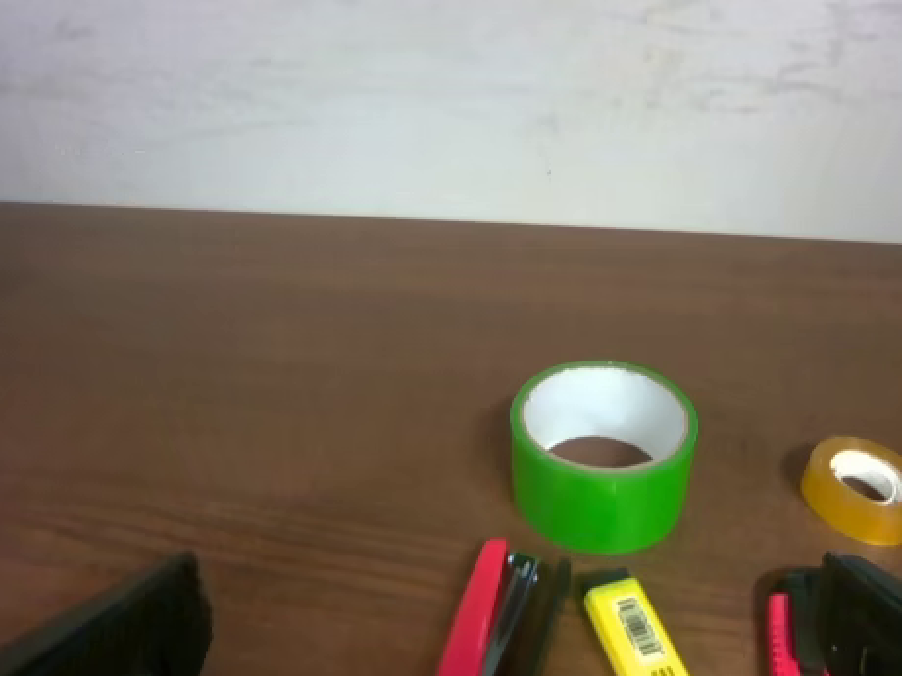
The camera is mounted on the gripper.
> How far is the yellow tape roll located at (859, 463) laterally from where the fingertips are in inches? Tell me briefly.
Around 6.9 inches right.
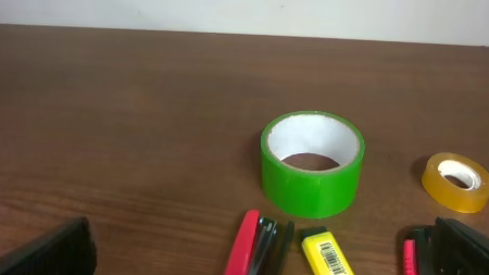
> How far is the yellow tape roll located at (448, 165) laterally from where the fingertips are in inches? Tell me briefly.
Around 6.6 inches right.
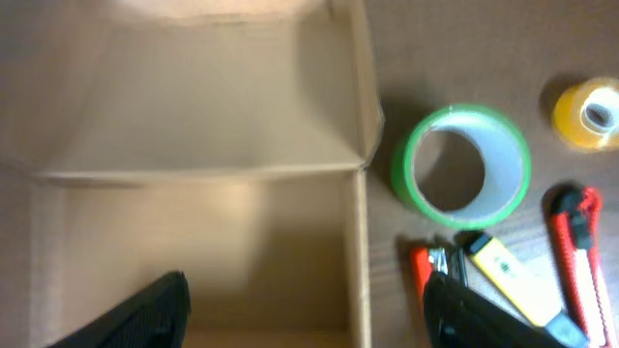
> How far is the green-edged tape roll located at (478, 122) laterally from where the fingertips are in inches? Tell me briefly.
Around 5.0 inches right.
